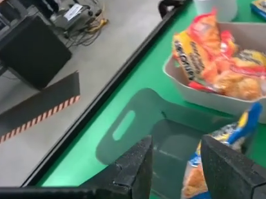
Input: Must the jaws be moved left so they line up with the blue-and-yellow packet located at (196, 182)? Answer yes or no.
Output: No
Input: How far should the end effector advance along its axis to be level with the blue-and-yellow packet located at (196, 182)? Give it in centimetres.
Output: Close to 11.3 cm.
